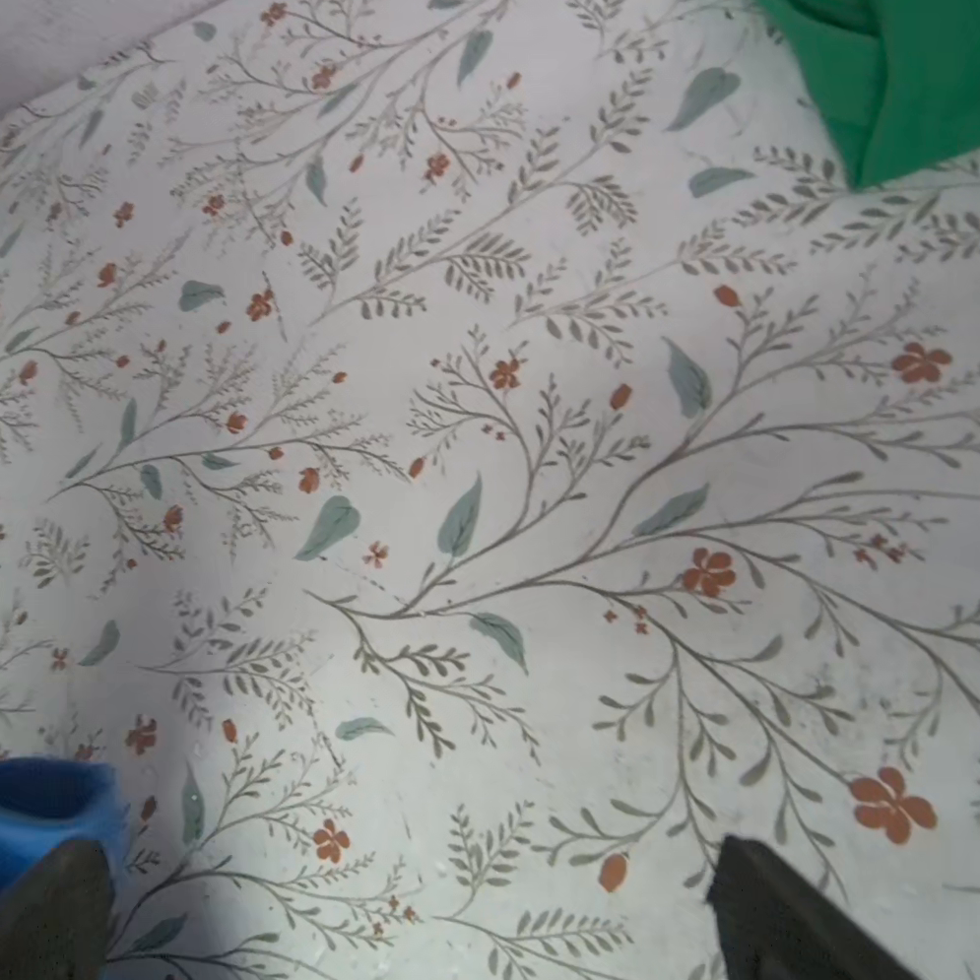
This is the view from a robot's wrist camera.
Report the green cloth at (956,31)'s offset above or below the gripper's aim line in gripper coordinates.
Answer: 0.118 metres up
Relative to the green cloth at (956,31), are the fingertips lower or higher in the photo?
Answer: Lower
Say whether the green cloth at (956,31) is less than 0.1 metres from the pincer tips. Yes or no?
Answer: No
